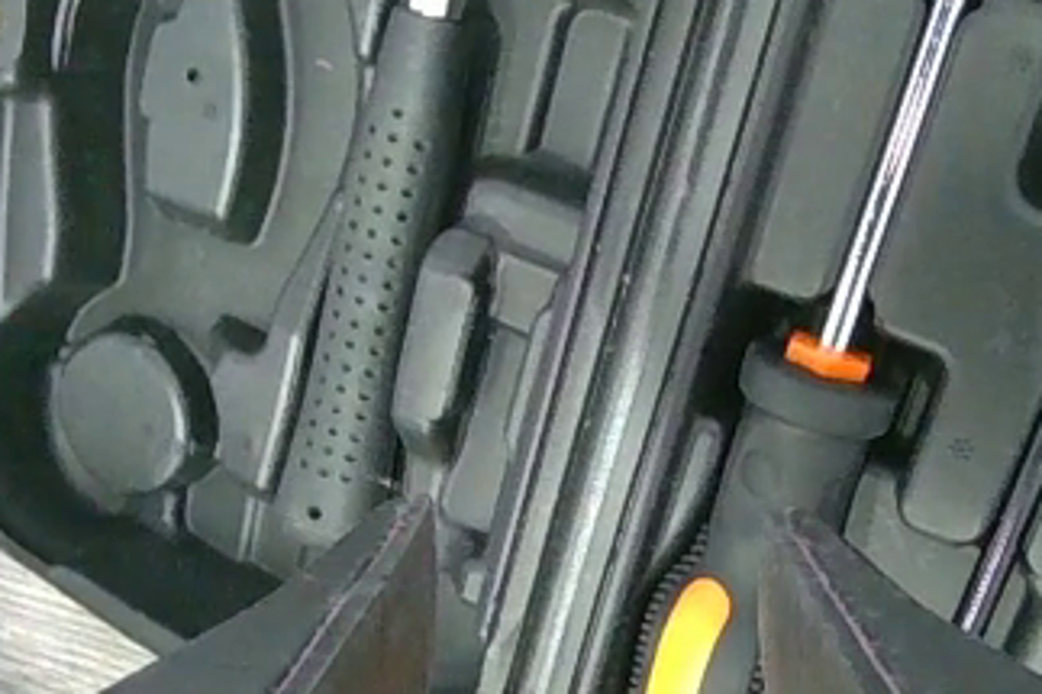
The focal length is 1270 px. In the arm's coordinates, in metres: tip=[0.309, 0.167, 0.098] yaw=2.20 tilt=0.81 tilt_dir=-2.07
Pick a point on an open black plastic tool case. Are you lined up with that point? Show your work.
Open black plastic tool case: pixel (182, 208)
Going straight down, the gripper lands at: (745, 438)
Error right in the image: about -0.119 m
Error up in the image: about 0.034 m
Image right, in the arm's axes = (cos(yaw), sin(yaw)) = (cos(2.20), sin(2.20)) = (-0.589, 0.808)
Image up, in the arm's axes = (-sin(yaw), cos(yaw)) = (-0.808, -0.589)
Move = error right * image right + error up * image up = -0.119 * (-0.589, 0.808) + 0.034 * (-0.808, -0.589) = (0.043, -0.116) m
New position = tip + move = (0.309, 0.167) + (0.043, -0.116) = (0.352, 0.051) m
Length of the move = sqrt(0.043^2 + (-0.116)^2) = 0.124 m
Lined up (within 0.02 m)? 0.124 >= 0.02, so no
